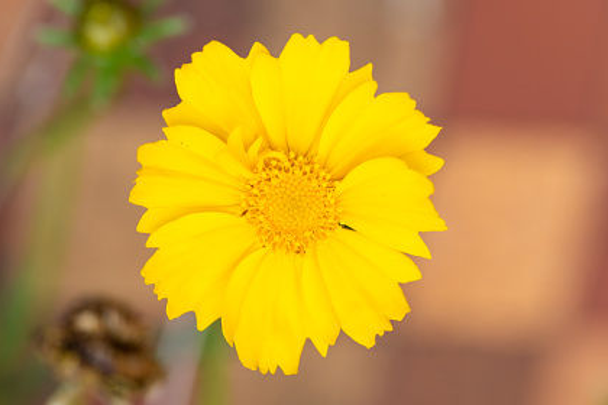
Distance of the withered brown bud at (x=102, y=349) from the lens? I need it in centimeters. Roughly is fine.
Close to 20 cm.
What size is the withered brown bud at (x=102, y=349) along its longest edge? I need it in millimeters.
22 mm, roughly.
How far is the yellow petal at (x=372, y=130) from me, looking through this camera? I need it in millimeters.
Roughly 173 mm from the viewpoint.
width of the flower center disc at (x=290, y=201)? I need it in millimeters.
Close to 14 mm.
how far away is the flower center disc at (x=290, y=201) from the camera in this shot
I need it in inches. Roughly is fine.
It's about 7 in away.
